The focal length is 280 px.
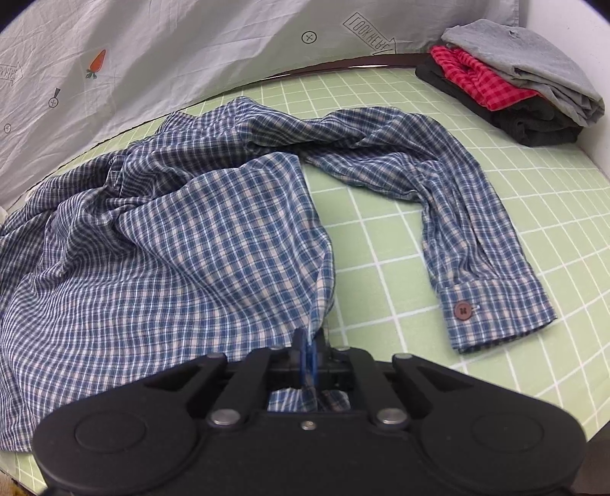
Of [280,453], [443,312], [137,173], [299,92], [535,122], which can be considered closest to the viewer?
[280,453]

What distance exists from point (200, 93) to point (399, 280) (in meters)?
0.511

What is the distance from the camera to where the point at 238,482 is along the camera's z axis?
0.037m

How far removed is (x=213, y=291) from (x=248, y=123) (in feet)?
0.537

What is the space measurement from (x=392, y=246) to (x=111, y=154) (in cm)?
36.7

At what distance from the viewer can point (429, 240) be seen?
0.215m

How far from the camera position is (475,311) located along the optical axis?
6.67 inches

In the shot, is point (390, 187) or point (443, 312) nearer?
point (443, 312)

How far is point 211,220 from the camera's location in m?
0.215

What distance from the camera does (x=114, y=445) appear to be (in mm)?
38

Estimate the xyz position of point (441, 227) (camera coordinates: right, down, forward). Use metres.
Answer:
(0.106, -0.031, 0.214)

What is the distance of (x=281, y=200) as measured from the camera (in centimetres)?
21.2

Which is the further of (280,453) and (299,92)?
(299,92)

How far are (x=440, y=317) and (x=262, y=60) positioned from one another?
0.521 meters

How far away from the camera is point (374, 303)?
0.202 metres

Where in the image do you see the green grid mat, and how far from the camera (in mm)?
(515, 198), 248 mm

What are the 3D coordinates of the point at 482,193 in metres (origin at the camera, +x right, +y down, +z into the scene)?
(0.167, -0.070, 0.235)

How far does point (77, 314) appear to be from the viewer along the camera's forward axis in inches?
8.31
